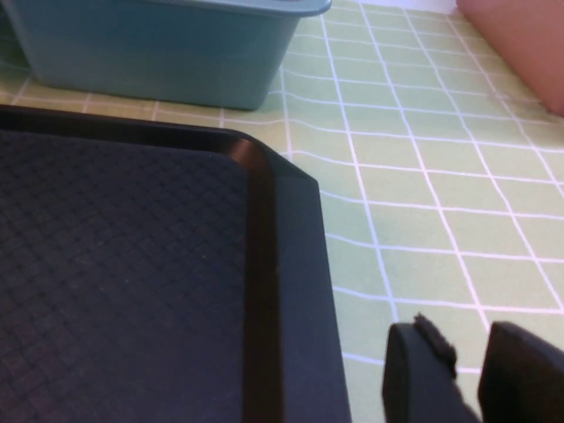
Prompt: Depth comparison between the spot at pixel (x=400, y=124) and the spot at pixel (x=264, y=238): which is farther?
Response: The spot at pixel (x=400, y=124).

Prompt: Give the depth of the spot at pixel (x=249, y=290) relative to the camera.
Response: 0.268 m.

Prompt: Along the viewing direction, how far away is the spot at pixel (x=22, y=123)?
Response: 0.337 m.

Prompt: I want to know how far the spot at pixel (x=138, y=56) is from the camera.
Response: 0.357 m.

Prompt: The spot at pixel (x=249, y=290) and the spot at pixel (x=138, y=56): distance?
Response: 0.187 m.

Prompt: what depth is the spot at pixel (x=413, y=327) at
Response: 0.107 m.

